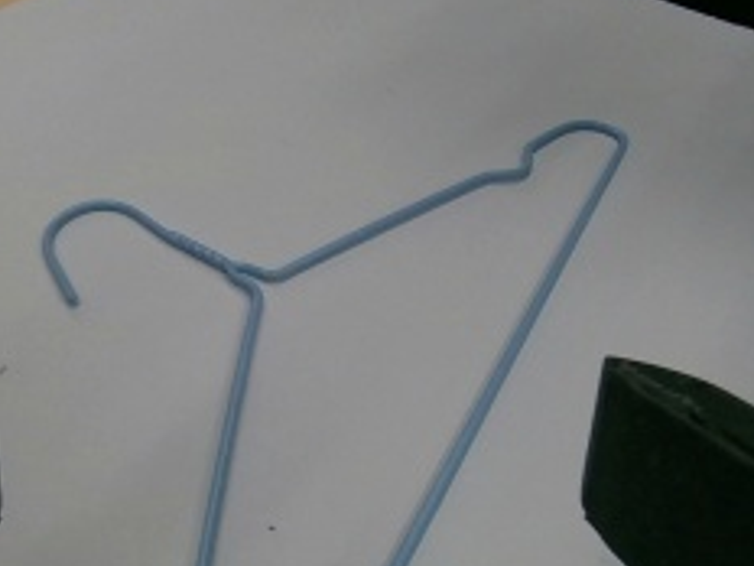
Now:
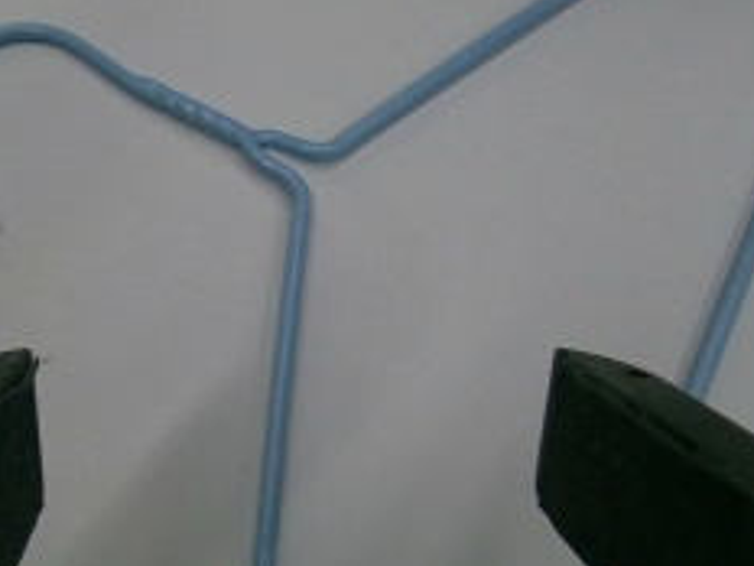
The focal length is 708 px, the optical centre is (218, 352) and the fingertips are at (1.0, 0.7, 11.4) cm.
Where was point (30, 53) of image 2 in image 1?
[107, 216]
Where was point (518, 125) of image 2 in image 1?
[388, 272]
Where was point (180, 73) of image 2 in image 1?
[194, 231]
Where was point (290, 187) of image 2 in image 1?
[252, 291]
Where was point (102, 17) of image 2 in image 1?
[151, 201]
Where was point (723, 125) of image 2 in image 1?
[505, 281]
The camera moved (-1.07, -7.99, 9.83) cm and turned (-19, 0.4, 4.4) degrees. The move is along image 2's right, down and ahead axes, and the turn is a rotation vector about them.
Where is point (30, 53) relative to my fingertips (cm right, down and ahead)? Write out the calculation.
In image 1: (107, 216)
Lens distortion: small
With the camera's turn undone = (107, 216) rotated by (19, -0.4, -4.4) degrees = (66, -44)
Shift in y = -44 - 53 = -97 px
Pixels from centre = -44 - 352 = -396 px
Depth = (focal length * move down - pixels from centre * move ahead) / shift = (708 * (-7.99) - (-396) * 9.83) / (-97) = (-5656.92 - (-3892.68)) / (-97) = -1764.24 / (-97) = 18.2 cm
Right of the camera = (x - centre x) * depth / focal length = (30 - 218) * 18.2 / 708 = -4.8 cm
Down from the camera = (y - centre y) * depth / focal length = (53 - 352) * 18.2 / 708 = -7.7 cm
Offset = (right, down, depth) - fingertips = (-4.8, -7.7, 18.2) - (1.0, 0.7, 11.4) = (-5.8, -8.4, 6.8) cm
Between the fingers? no
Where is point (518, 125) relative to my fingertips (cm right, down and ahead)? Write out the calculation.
In image 1: (388, 272)
Lens distortion: small
With the camera's turn undone = (388, 272) rotated by (19, -0.4, -4.4) degrees = (383, 1)
Shift in x = 383 - 518 = -135 px
Pixels from centre = 383 - 218 = 165 px
Depth = (focal length * move right - pixels from centre * move ahead) / shift = (708 * (-1.07) - 165 * 9.83) / (-135) = (-757.56 - 1621.95) / (-135) = -2379.51 / (-135) = 17.6 cm
Right of the camera = (x - centre x) * depth / focal length = (518 - 218) * 17.6 / 708 = 7.5 cm
Down from the camera = (y - centre y) * depth / focal length = (125 - 352) * 17.6 / 708 = -5.6 cm
Offset = (right, down, depth) - fingertips = (7.5, -5.6, 17.6) - (1.0, 0.7, 11.4) = (6.5, -6.3, 6.2) cm
Between the fingers? no
